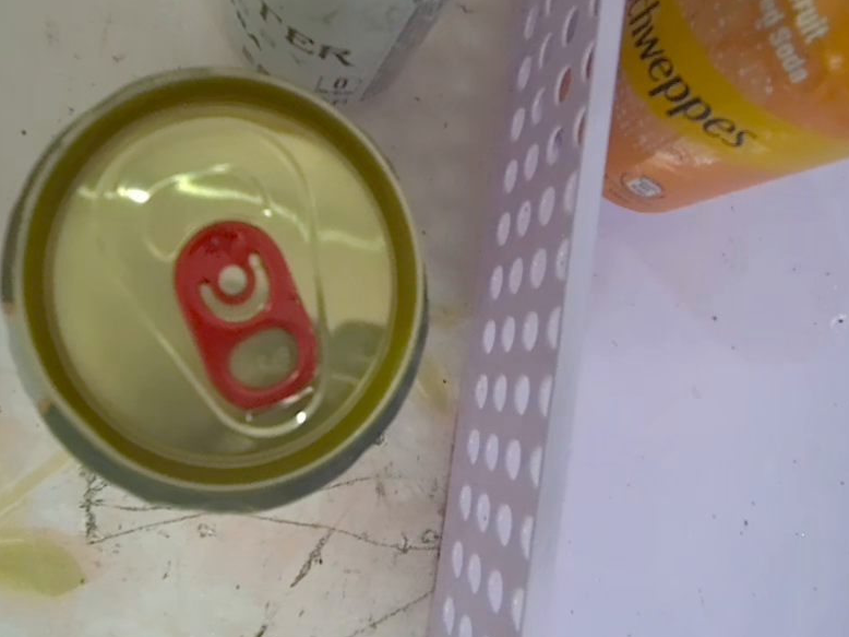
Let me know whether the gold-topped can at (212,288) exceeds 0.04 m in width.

yes

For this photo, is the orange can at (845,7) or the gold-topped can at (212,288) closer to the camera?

the gold-topped can

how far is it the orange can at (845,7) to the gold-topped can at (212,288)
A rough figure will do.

roughly 5 in

